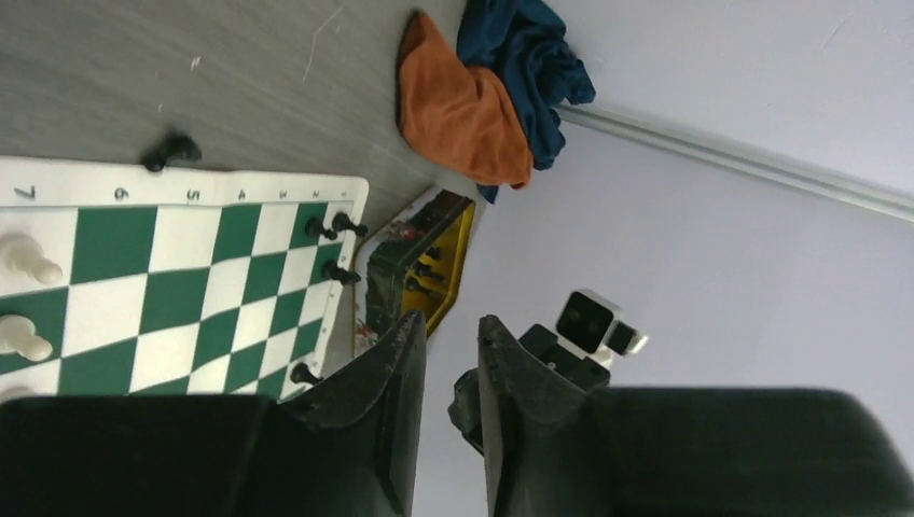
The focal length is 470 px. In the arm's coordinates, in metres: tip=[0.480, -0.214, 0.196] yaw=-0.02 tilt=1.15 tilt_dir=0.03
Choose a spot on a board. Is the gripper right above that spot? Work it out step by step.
Board: pixel (189, 307)
Spot straight below the gripper: (94, 187)
Gap right in the picture ≈ 0.007 m
Gap up in the picture ≈ -0.095 m
Picture right, in the arm's axes = (cos(yaw), sin(yaw)) = (cos(-0.02), sin(-0.02)) = (1.000, -0.020)
Picture up, in the arm's axes = (-sin(yaw), cos(yaw)) = (0.020, 1.000)
Move = gap right · picture right + gap up · picture up = 0.007 · (1.000, -0.020) + (-0.095) · (0.020, 1.000) = (0.005, -0.095) m
Target = tip + move = (0.480, -0.214) + (0.005, -0.095) = (0.485, -0.309) m
Distance to move = √(0.005² + (-0.095)²) = 0.095 m
Lined up (within 0.02 m)? 0.095 ≥ 0.02, so no
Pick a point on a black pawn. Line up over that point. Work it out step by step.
Black pawn: pixel (344, 223)
Spot straight below the gripper: (94, 187)
Gap right in the picture ≈ 0.141 m
Gap up in the picture ≈ -0.137 m
Picture right, in the arm's axes = (cos(yaw), sin(yaw)) = (cos(-0.02), sin(-0.02)) = (1.000, -0.020)
Picture up, in the arm's axes = (-sin(yaw), cos(yaw)) = (0.020, 1.000)
Move = gap right · picture right + gap up · picture up = 0.141 · (1.000, -0.020) + (-0.137) · (0.020, 1.000) = (0.138, -0.140) m
Target = tip + move = (0.480, -0.214) + (0.138, -0.140) = (0.618, -0.354) m
Distance to move = √(0.138² + (-0.140)²) = 0.197 m
Lined up before the move (within 0.02 m)? 0.197 ≥ 0.02, so no
